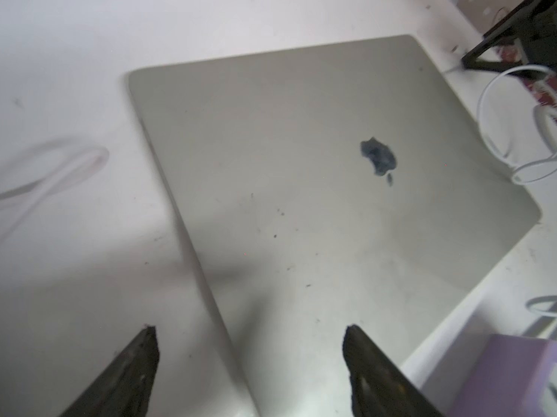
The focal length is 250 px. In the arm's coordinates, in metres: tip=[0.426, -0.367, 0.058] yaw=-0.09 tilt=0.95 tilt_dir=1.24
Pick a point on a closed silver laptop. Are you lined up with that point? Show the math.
Closed silver laptop: at (318, 193)
Going straight down, the gripper lands at: (229, 334)
Error right in the image ≈ 0.055 m
Error up in the image ≈ 0.075 m
Image right, in the arm's axes = (cos(yaw), sin(yaw)) = (cos(-0.09), sin(-0.09)) = (0.996, -0.090)
Image up, in the arm's axes = (-sin(yaw), cos(yaw)) = (0.090, 0.996)
Move = error right · image right + error up · image up = 0.055 · (0.996, -0.090) + 0.075 · (0.090, 0.996) = (0.062, 0.070) m
New position = tip + move = (0.426, -0.367) + (0.062, 0.070) = (0.488, -0.297) m
Distance to move = √(0.062² + 0.070²) = 0.094 m
Lined up (within 0.02 m)? 0.094 ≥ 0.02, so no
